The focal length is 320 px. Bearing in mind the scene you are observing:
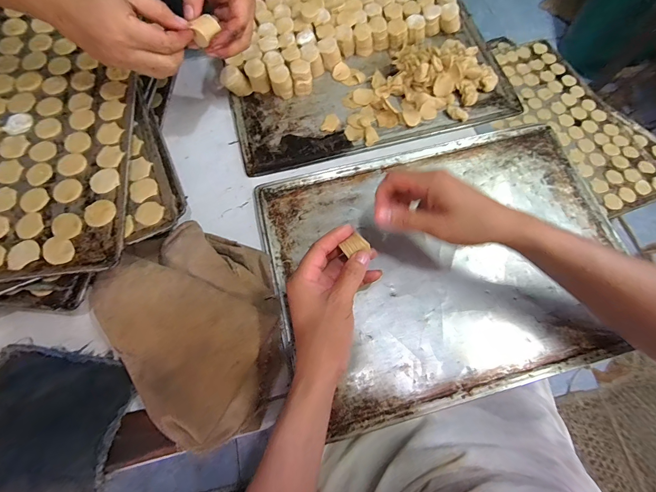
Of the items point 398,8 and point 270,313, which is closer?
point 270,313

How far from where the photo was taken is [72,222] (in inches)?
14.35

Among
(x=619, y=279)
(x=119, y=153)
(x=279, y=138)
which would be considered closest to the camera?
(x=619, y=279)

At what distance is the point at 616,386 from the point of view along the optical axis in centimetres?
106.9

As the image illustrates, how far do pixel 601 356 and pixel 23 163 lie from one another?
0.735 meters

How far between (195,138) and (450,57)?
16.43 inches

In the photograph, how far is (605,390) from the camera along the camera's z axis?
42.02 inches

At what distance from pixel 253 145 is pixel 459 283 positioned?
35.9 centimetres

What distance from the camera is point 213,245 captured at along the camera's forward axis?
0.410 meters

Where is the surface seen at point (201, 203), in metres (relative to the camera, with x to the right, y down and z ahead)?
(-0.181, -0.062, 0.458)

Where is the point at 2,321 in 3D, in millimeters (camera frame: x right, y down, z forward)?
(-402, 92, 404)

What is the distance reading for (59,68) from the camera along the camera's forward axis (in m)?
0.442

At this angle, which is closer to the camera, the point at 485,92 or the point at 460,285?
the point at 460,285

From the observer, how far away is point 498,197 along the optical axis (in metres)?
0.454

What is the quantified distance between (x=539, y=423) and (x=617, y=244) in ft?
0.935

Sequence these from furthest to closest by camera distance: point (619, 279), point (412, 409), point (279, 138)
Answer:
point (279, 138), point (412, 409), point (619, 279)

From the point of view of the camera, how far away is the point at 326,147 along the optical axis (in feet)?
1.599

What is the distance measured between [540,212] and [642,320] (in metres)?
0.186

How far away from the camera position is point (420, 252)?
1.408ft

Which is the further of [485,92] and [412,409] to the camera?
[485,92]

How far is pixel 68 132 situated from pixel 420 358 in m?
0.523

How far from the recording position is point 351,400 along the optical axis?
0.358 meters

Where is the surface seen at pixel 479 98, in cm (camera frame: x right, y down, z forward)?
(24.8, -24.1, 50.5)
